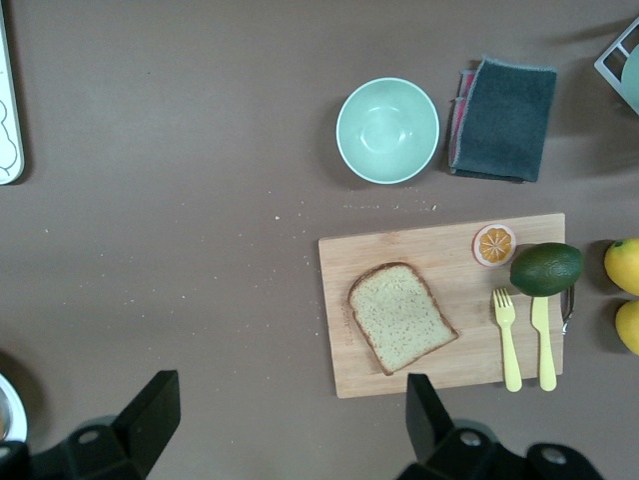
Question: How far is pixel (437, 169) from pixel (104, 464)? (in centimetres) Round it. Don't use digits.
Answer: Forty-eight centimetres

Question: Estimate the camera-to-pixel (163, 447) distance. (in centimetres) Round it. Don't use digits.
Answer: Fourteen centimetres

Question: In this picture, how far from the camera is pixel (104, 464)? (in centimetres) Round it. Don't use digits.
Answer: Nine centimetres

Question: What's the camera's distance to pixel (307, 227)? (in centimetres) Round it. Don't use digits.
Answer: Fifty-two centimetres

